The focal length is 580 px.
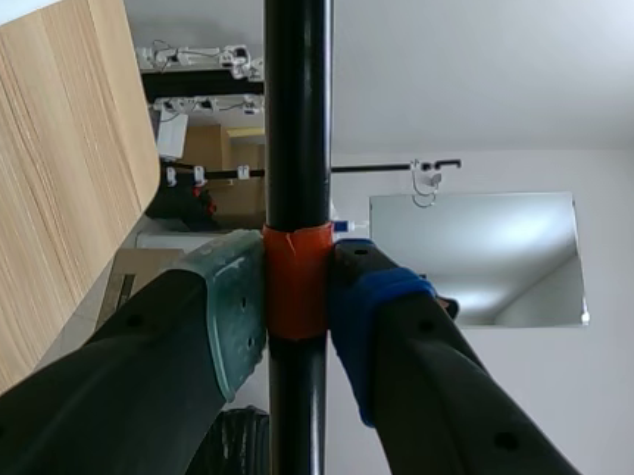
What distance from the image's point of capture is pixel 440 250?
2.491m

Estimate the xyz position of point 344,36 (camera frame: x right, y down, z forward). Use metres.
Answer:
(0.092, -0.653, 1.863)

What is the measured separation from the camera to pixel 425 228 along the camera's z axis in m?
2.526

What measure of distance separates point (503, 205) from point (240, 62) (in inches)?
53.91

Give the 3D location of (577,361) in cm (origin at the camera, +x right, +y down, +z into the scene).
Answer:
(106.6, 50.6, 228.5)

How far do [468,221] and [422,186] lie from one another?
258mm

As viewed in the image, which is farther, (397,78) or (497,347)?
(497,347)

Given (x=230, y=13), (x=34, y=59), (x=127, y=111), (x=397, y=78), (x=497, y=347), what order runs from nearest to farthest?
(x=34, y=59), (x=127, y=111), (x=230, y=13), (x=397, y=78), (x=497, y=347)

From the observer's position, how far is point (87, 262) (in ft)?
1.654

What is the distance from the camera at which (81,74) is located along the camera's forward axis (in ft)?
1.639

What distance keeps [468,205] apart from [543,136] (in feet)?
1.427

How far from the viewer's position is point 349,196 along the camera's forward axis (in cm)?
259.6

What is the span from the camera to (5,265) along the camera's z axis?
1.289 ft

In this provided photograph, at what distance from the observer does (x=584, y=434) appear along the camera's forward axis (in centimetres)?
220.0

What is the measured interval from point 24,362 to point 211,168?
1.948 m

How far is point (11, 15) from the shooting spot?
0.272 metres

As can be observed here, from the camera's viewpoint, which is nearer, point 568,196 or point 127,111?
point 127,111
